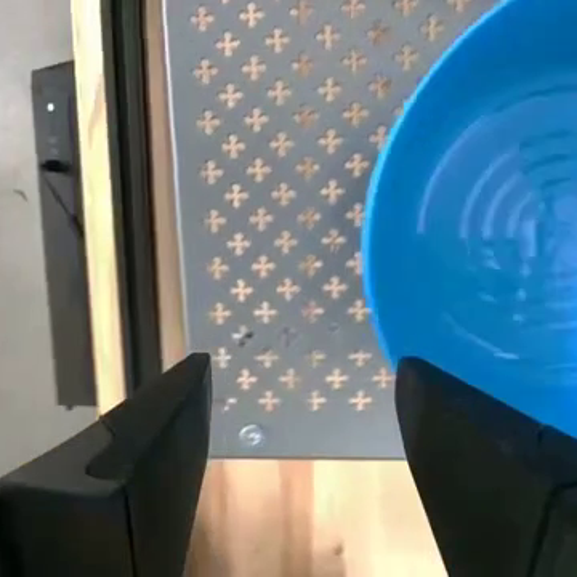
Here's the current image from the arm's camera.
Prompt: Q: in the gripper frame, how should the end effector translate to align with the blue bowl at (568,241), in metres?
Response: right 0.078 m, up 0.018 m

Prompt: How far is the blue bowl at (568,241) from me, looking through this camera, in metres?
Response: approximately 0.150 m

